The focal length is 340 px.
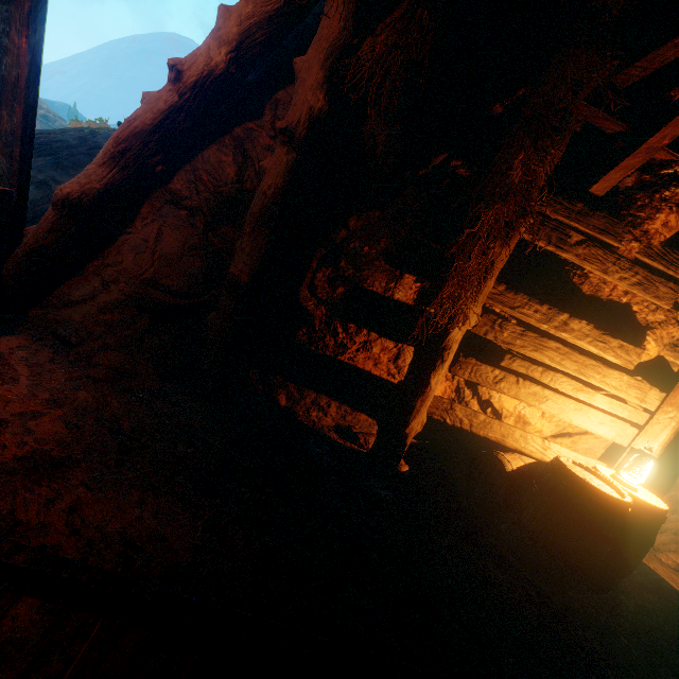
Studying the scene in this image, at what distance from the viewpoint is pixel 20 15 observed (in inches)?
111

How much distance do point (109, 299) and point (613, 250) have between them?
4926 millimetres

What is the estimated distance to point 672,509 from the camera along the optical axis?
4809 millimetres

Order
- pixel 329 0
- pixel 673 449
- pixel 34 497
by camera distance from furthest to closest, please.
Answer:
pixel 673 449 → pixel 329 0 → pixel 34 497

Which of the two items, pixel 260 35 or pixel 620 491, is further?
pixel 620 491

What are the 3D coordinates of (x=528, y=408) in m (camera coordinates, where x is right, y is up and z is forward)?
(2.34, -0.86, 4.20)

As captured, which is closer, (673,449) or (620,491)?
(620,491)

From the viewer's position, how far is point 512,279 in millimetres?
3719

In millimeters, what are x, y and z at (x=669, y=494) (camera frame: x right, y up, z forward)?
(4669, -2196, 4797)

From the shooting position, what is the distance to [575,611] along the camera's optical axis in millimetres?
2791

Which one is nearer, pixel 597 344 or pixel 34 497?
pixel 34 497

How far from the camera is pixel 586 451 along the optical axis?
4582mm

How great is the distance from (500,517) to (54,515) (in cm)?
415

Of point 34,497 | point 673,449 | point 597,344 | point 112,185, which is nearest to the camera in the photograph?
point 34,497

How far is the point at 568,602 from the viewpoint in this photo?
2854 mm

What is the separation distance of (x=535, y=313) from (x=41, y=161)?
7126 mm

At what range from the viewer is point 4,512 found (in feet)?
5.43

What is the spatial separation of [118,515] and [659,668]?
4.32 m

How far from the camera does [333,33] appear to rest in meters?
2.68

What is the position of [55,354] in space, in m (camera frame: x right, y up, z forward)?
(-2.45, -0.13, 2.93)

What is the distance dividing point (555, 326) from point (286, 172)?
3024 millimetres

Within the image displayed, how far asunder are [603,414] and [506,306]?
1.75 m

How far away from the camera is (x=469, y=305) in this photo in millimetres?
2812
